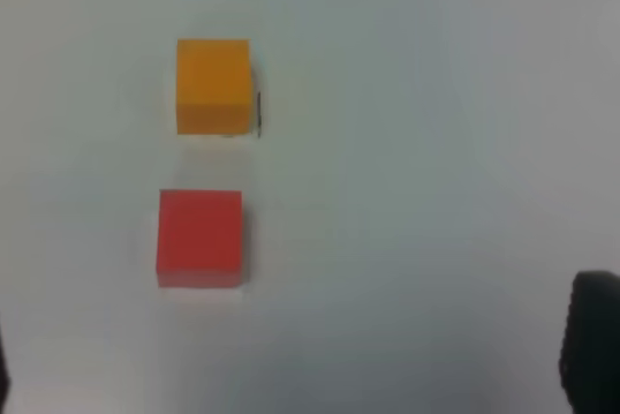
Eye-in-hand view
Operator: Which of the orange block near (212, 85) or the red block near (201, 238) would a wiper moving downward from the image's top border reach sooner?
Robot: The orange block
Operator: Is the horizontal gap from the orange block near (212, 85) to the right edge bigger than half the image width?
Robot: Yes
Operator: Suppose a robot must pull the orange block near (212, 85), not push it, so it ends up further off-centre in the image. Which side of the orange block near (212, 85) should the gripper hold, left or right?
Robot: Left
Operator: If this photo were flipped upside down, would the red block near (201, 238) appear below the orange block near (212, 85)?
Robot: No
